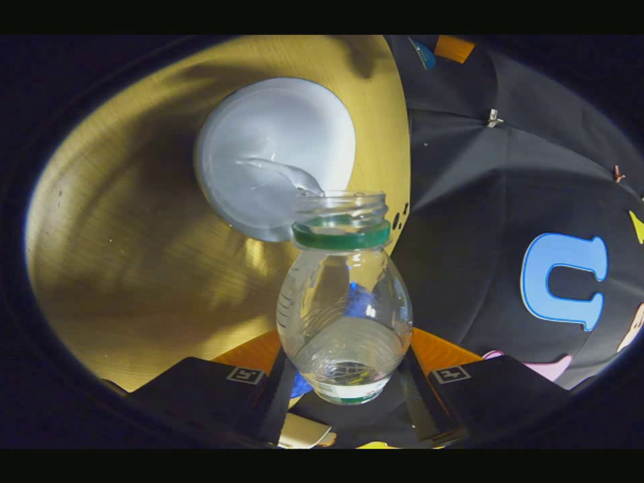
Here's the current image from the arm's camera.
The spot at pixel (289, 346) is at a depth of 90mm.
The camera depth at the spot at pixel (358, 263) is 80mm.
The depth of the spot at pixel (300, 346) is 85mm.
Seen from the camera, the spot at pixel (436, 345) lies at a depth of 93mm.
Of the spot at pixel (296, 328) and the spot at pixel (442, 381), nearest the camera position is the spot at pixel (442, 381).
In this image, the depth of the spot at pixel (455, 369) is roughly 64mm.
Going straight from the spot at pixel (442, 381) to the spot at pixel (296, 328) covers 64mm.
